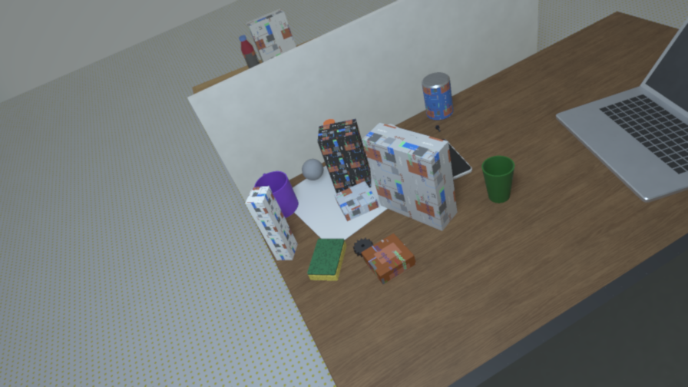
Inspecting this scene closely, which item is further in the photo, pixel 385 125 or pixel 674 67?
pixel 674 67

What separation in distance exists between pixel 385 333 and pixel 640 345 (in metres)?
0.46

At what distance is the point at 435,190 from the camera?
2.983 feet

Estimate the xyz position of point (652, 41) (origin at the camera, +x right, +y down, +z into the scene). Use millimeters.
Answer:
(855, -421, 1286)

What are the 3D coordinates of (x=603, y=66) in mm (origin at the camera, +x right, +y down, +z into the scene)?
(705, -346, 1262)

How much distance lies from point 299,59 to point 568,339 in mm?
1106

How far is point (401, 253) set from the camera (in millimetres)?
940

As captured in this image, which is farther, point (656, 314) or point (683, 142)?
point (683, 142)

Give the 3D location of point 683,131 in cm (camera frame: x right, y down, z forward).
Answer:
(73.5, -13.4, 100.5)

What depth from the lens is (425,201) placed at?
0.96 meters

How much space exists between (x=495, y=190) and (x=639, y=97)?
1.555ft

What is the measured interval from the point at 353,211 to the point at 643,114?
0.71m

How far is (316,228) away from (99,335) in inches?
61.32

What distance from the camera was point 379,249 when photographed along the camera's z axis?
95.9cm

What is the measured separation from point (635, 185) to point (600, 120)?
223 mm

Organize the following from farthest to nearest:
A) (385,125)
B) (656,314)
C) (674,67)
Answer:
(674,67), (385,125), (656,314)

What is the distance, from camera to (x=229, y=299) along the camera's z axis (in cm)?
205.9

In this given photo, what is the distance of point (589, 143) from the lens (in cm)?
105.0

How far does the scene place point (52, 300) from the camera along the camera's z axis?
2.35 metres

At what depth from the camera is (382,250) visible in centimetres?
95.6

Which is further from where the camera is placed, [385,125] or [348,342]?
[385,125]

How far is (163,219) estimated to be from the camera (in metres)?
2.60

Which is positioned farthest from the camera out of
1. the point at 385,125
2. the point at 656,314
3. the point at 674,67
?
the point at 674,67
